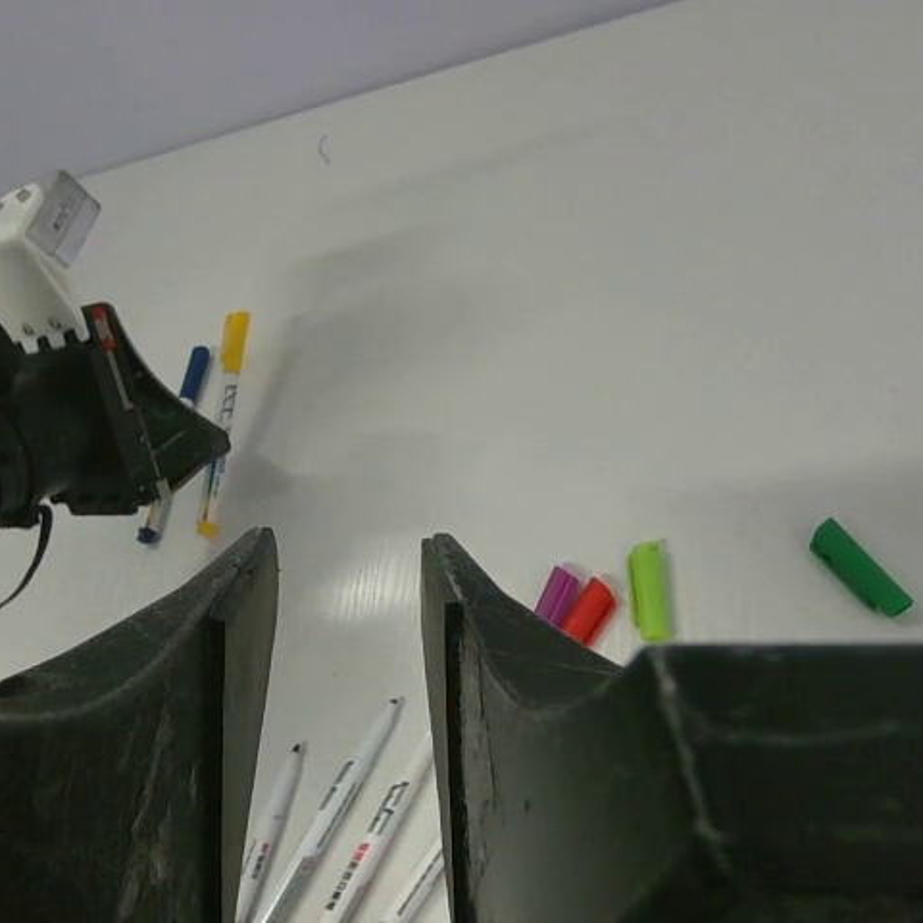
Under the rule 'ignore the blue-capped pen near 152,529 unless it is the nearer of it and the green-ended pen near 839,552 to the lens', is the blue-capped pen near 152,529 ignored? yes
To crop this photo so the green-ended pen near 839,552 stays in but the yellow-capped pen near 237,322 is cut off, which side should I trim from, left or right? left
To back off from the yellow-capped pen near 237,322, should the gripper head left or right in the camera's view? right
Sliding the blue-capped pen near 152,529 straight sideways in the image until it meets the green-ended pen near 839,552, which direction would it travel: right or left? right
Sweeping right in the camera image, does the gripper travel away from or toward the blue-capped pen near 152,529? away from
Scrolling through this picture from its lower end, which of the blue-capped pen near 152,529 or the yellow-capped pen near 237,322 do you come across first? the blue-capped pen
